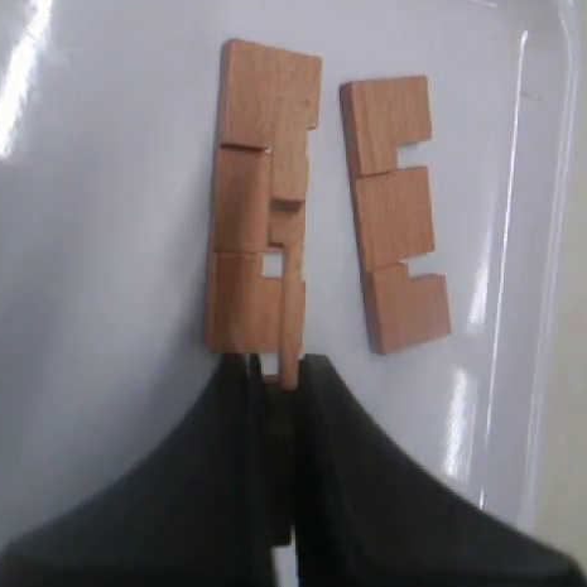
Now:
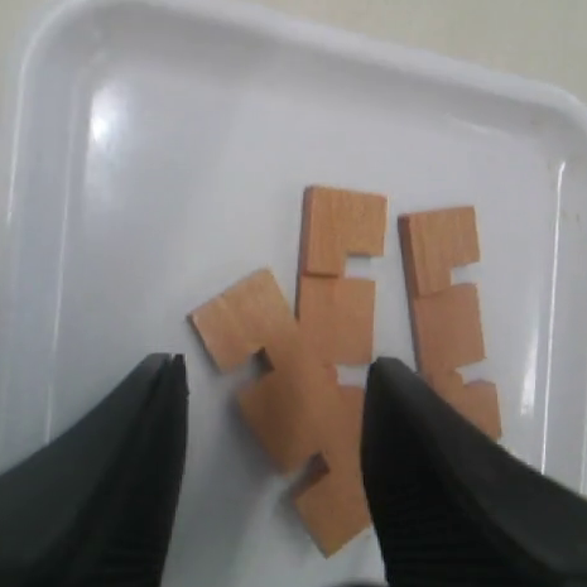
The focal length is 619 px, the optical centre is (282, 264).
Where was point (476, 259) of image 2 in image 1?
[427, 137]
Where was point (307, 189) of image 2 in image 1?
[225, 45]
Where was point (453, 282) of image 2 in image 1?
[401, 162]
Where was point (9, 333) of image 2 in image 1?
out of view
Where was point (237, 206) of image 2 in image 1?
[140, 58]
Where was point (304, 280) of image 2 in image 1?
[222, 152]
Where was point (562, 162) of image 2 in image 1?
[524, 31]
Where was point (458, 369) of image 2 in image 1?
[404, 260]
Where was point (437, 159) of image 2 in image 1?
[383, 18]
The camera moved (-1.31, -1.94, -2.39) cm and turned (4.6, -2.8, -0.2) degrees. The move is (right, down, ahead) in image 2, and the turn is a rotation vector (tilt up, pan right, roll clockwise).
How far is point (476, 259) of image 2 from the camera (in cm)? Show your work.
Same point in image 1: (427, 137)
Lens distortion: small
Without the rotation = (427, 137) rotated by (-4.6, 2.8, 0.2) degrees = (458, 187)
Shift in y = 187 - 259 = -72 px
Pixels from centre = 187 - 264 = -77 px
Depth = (focal length · move down - pixels from centre · move ahead) / shift = (619 · (-1.94) - (-77) · (-2.39)) / (-72) = (-1200.86 - 184.03) / (-72) = -1384.89 / (-72) = 19.2 cm
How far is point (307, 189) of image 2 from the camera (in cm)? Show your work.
Same point in image 1: (225, 45)
Lens distortion: small
Without the rotation = (225, 45) rotated by (-4.6, 2.8, 0.2) degrees = (257, 100)
Shift in y = 100 - 189 = -89 px
Pixels from centre = 100 - 264 = -164 px
Depth = (focal length · move down - pixels from centre · move ahead) / shift = (619 · (-1.94) - (-164) · (-2.39)) / (-89) = (-1200.86 - 391.96) / (-89) = -1592.82 / (-89) = 17.9 cm
